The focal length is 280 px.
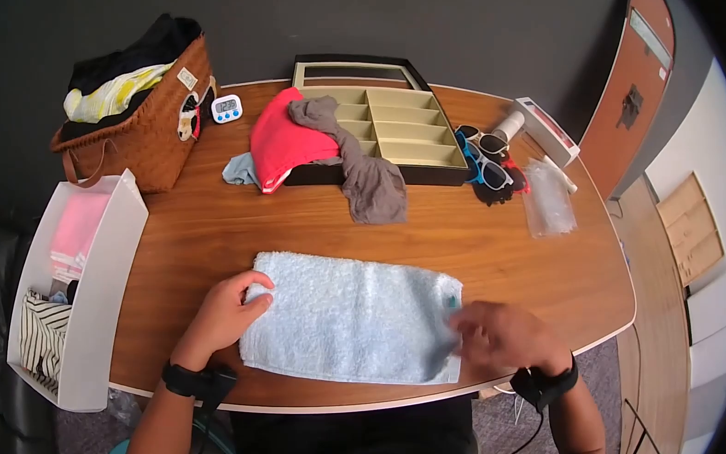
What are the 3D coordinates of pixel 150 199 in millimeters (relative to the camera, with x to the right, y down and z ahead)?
(-398, -60, 428)

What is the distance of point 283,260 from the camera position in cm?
39.3

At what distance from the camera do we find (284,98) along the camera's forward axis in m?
0.522

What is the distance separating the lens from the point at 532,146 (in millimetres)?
626

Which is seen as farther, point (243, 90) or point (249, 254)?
point (243, 90)

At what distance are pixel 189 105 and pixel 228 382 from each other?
469mm

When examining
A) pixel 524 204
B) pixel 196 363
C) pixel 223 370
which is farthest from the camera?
pixel 524 204

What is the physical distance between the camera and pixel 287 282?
0.382m

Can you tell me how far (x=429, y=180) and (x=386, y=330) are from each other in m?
0.334

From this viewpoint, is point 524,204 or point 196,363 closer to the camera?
point 196,363

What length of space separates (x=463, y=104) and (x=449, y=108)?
4.4 centimetres

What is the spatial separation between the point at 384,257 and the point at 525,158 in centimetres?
46.7

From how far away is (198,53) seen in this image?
0.444 meters

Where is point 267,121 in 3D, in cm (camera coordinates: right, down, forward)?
(-17.4, -20.3, 48.9)

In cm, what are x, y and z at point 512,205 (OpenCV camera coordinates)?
(30.4, -4.7, 51.8)

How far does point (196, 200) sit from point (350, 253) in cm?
28.3

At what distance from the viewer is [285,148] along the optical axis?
441 millimetres

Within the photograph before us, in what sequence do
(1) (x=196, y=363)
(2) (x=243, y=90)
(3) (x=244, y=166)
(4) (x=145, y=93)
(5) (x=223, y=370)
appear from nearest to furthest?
(1) (x=196, y=363) < (5) (x=223, y=370) < (4) (x=145, y=93) < (3) (x=244, y=166) < (2) (x=243, y=90)

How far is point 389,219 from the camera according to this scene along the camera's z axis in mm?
459

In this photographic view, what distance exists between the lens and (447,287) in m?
0.391

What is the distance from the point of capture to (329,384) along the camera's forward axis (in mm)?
327

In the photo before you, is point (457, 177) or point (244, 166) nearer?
point (244, 166)

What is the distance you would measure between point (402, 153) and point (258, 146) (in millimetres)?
266
